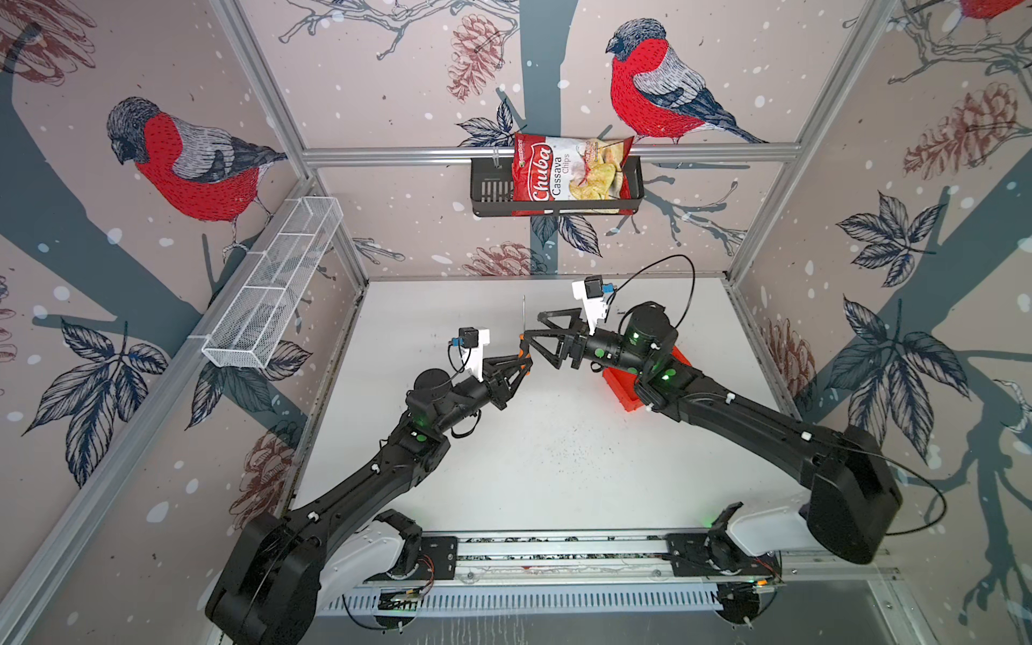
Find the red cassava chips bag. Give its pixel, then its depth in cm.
(561, 170), 88.8 cm
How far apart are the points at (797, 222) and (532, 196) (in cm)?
67.4
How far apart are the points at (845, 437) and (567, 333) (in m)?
0.357
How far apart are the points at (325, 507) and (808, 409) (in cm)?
105.2
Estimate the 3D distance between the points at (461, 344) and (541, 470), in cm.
38.4
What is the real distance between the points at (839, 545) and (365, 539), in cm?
61.8
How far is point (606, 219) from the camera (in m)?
1.131
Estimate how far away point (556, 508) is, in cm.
81.0
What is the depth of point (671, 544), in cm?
75.6
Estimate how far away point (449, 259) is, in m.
1.230
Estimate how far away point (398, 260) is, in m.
1.232
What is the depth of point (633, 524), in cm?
80.6
